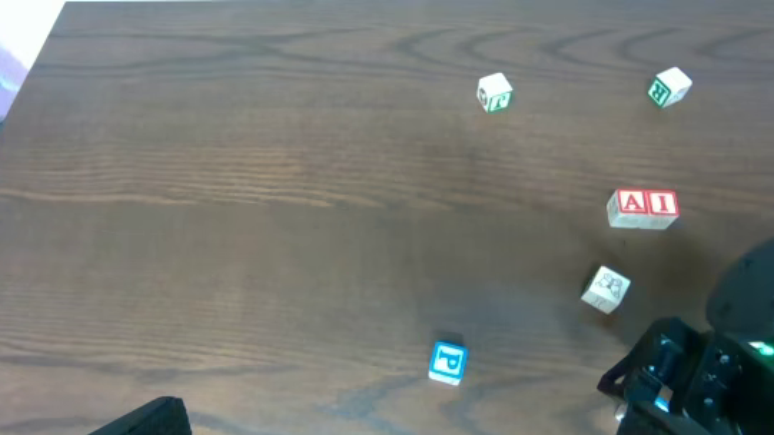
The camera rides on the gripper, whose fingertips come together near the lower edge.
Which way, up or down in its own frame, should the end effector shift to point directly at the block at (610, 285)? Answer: Down.
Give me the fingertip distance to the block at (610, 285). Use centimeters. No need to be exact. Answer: 40 centimeters.
